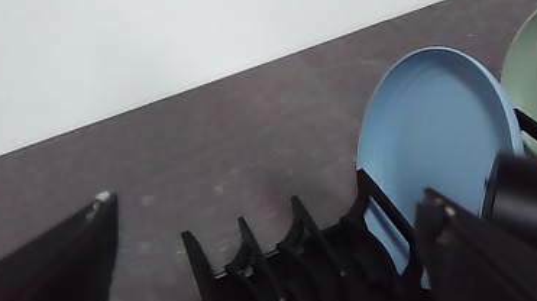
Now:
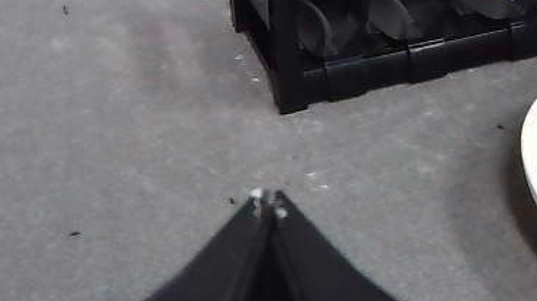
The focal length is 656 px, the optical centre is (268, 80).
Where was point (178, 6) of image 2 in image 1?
[157, 272]
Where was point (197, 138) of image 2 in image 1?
out of view
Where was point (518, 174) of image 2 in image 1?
out of view
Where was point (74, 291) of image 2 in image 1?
out of view
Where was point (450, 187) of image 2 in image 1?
out of view
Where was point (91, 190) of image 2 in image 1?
out of view
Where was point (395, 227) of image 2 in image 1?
out of view
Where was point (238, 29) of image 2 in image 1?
out of view
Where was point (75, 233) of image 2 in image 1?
out of view
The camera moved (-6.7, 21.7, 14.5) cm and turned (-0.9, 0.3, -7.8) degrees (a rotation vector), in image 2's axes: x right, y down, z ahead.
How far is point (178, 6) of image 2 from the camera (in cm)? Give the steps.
Match in image 1: (157, 272)
Lens distortion: small
Without the rotation = (157, 272) rotated by (0.9, -0.3, 7.8) degrees = (130, 244)
Disparity in y = 244 - 6 = 238 px
Pixels from centre = 244 - 80 = 164 px
Depth = (focal length × move down - pixels from centre × move ahead) / disparity = (656 × 21.7 - 164 × 14.5) / 238 = (14235.2 - 2378) / 238 = 11857.2 / 238 = 49.8 cm
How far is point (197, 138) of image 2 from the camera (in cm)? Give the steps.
Match in image 1: out of view, so can't triangulate
Depth ≈ 35.5 cm
